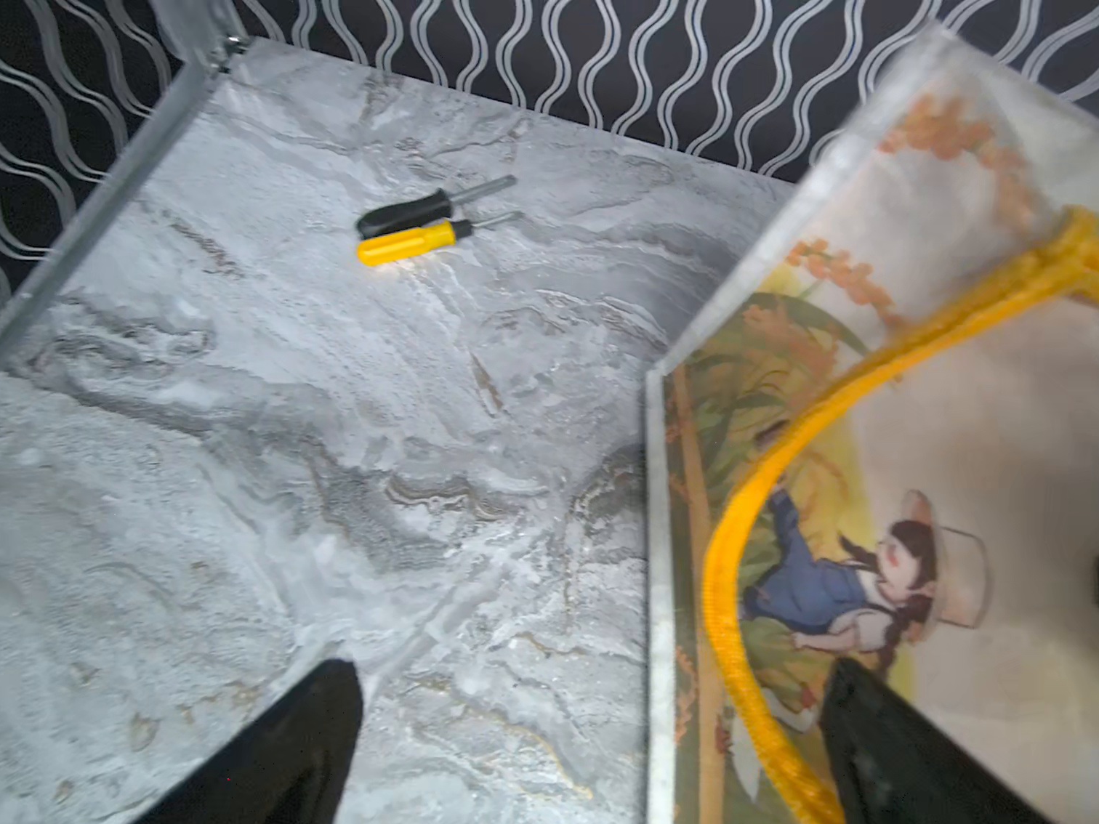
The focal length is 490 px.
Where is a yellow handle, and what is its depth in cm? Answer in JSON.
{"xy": [406, 243], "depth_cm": 37.9}
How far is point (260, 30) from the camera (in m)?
0.476
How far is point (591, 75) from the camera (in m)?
0.475
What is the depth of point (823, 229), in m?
0.219
